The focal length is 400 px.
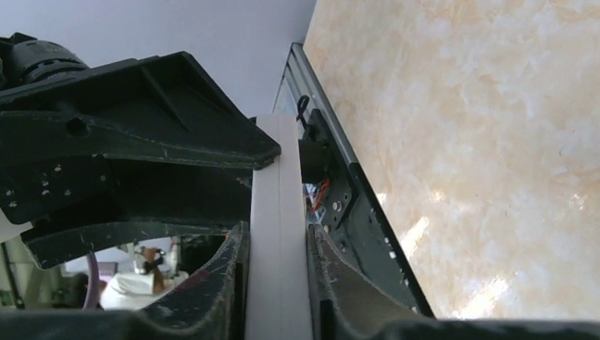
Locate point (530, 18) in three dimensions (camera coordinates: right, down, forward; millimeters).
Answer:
(161, -106, 282)

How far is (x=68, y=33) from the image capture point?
67.4 centimetres

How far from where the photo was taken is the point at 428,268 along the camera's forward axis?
0.365m

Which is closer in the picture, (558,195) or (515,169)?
(558,195)

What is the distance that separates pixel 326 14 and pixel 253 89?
9.90 inches

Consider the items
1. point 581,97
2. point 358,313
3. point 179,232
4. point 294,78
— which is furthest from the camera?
point 294,78

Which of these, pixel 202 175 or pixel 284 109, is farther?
pixel 284 109

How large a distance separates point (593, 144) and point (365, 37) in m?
0.328

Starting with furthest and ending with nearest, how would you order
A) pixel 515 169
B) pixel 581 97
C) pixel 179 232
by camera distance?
pixel 515 169, pixel 581 97, pixel 179 232

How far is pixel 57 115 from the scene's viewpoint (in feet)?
0.514

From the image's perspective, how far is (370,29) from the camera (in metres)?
0.498

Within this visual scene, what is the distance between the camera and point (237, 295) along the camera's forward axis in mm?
97

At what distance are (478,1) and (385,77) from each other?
14.2cm

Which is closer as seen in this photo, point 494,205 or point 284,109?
point 494,205

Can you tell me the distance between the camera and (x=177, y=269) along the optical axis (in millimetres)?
2843

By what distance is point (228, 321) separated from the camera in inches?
3.23

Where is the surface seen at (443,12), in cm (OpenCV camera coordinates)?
(13.2, -14.4, 37.0)

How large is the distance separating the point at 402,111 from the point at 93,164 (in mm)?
314

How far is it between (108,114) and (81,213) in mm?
54

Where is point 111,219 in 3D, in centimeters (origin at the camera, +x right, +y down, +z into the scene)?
(-9.2, 2.4, 19.2)

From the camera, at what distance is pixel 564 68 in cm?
25.6

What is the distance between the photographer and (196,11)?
0.699 metres

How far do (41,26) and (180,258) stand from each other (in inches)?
97.71
